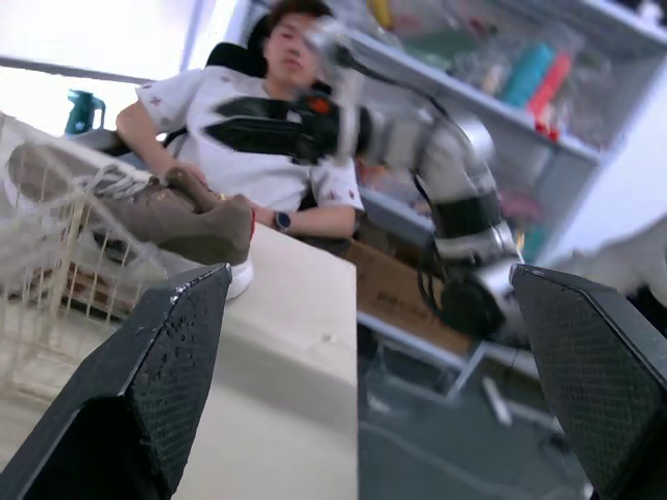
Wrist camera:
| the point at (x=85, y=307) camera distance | 13.4 in |
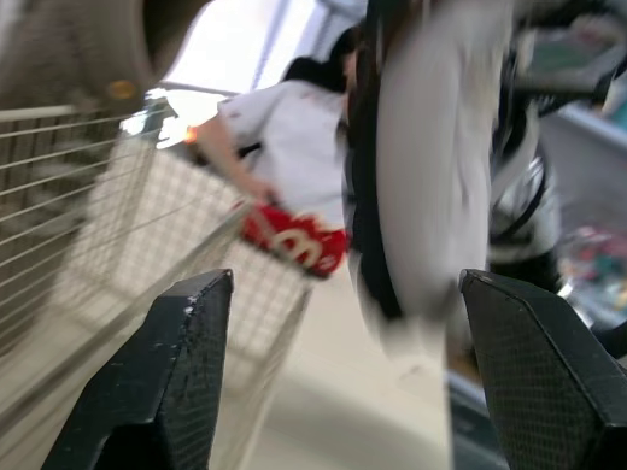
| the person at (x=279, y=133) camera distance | 46.3 in |
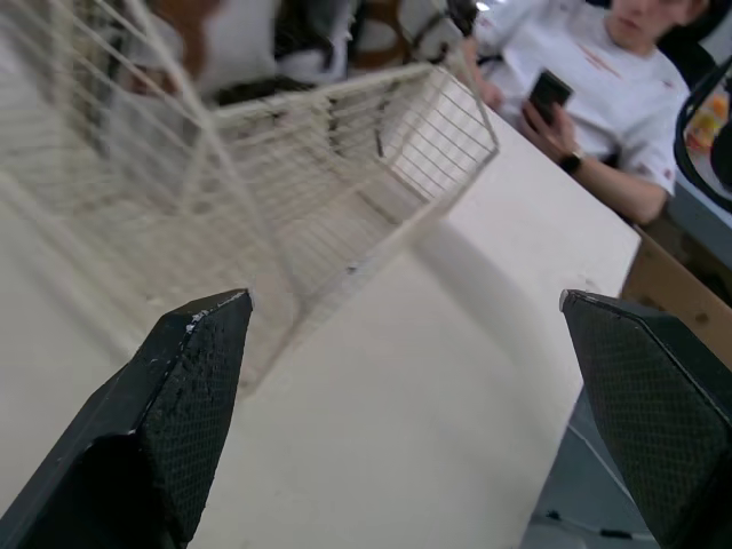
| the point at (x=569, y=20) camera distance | 40.1 in |
